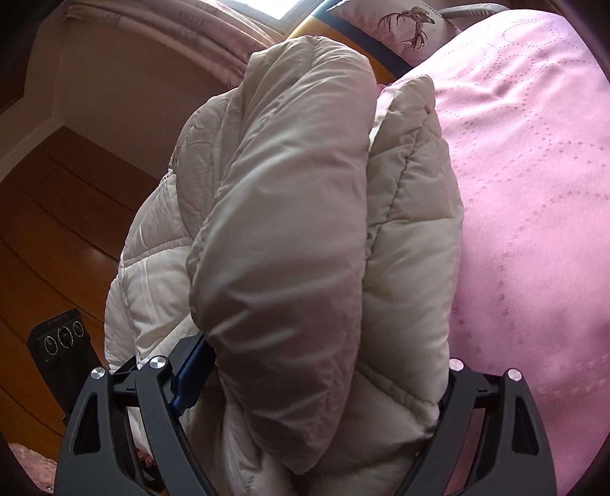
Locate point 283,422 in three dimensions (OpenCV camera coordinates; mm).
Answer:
(-7, 51, 62)

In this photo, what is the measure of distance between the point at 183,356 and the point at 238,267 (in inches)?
1.96

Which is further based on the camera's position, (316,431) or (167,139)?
(167,139)

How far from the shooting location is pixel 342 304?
0.064m

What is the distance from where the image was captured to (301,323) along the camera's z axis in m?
0.060

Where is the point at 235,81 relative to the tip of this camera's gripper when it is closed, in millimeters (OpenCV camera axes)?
(-395, -1038, 883)

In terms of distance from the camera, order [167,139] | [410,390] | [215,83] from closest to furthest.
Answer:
1. [410,390]
2. [215,83]
3. [167,139]

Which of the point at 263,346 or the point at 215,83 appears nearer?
the point at 263,346

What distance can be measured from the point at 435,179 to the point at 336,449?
105 millimetres

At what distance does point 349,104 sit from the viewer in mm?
69

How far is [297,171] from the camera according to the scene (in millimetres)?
63

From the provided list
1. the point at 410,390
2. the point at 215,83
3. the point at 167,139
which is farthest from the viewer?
the point at 167,139

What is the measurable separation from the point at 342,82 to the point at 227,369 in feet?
0.359

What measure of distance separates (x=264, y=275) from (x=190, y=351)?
0.053 metres

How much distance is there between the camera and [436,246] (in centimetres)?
7.2

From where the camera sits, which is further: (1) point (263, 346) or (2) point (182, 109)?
(2) point (182, 109)

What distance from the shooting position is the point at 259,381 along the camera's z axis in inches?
2.58

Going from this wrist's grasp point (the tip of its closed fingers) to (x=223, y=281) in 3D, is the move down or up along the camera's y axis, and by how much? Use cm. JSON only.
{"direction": "up", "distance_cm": 3.1}

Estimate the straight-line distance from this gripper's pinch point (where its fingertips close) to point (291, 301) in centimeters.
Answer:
7.4

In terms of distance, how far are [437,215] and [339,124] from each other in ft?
0.151

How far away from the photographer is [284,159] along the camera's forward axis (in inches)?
2.48

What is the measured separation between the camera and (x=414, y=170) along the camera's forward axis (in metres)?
0.077

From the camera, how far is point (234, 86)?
1039 mm

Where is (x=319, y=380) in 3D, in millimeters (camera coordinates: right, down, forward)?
(4, 34, 62)

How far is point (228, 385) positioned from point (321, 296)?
0.155 feet

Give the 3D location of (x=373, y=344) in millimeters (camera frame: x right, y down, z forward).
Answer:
(22, 27, 71)

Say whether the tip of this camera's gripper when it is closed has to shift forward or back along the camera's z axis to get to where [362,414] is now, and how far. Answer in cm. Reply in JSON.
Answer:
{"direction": "back", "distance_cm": 6.4}
